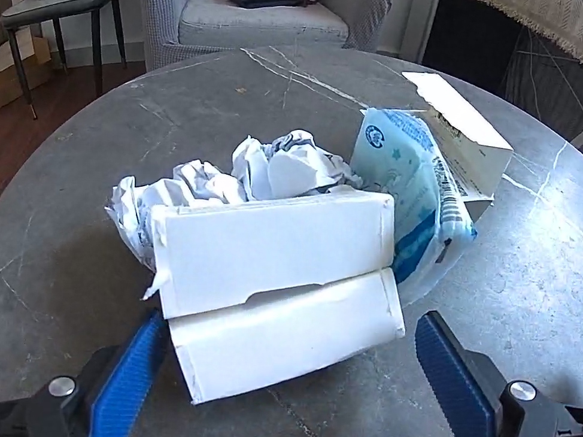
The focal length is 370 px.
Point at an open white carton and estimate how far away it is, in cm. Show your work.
Position in the image: (287, 297)
Edges: (270, 200), (289, 378)
Apparent size = √((289 − 270)² + (378 − 200)²) = 179 px
Physical size ≈ 5.3 cm
Depth = focal length × physical size ÷ apparent size = 370 × 5.3 ÷ 179 = 11.0 cm
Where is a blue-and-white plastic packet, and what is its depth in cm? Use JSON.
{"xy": [412, 190], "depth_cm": 12.7}
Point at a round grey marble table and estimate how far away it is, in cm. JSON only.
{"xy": [562, 273], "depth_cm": 16.9}
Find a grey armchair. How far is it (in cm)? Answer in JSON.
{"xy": [262, 23], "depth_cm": 90.8}
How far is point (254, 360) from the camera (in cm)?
10.1
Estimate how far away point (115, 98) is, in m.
0.244
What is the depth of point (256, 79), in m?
0.281
